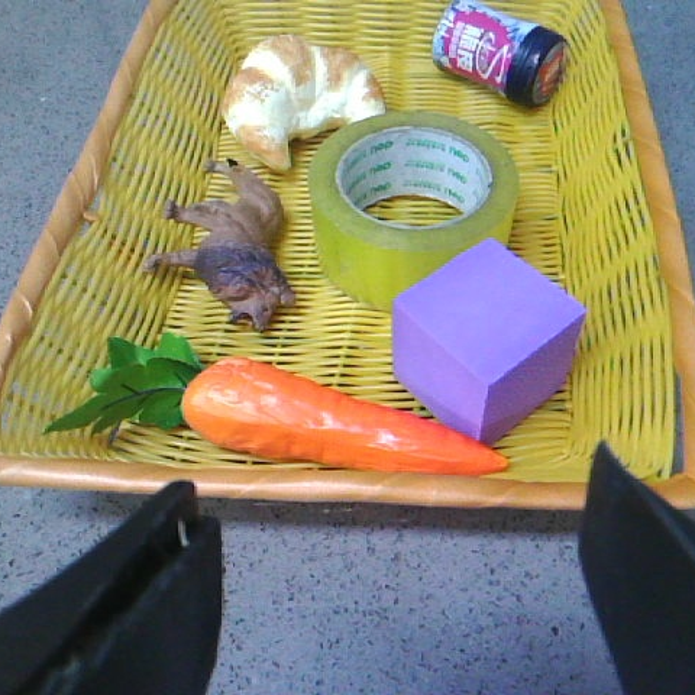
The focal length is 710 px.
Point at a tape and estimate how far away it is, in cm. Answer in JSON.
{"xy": [397, 152], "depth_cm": 40.8}
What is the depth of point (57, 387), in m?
0.307
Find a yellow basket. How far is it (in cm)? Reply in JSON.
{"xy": [597, 223], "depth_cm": 38.3}
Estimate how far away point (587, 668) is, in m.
0.286
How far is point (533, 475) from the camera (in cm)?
28.8
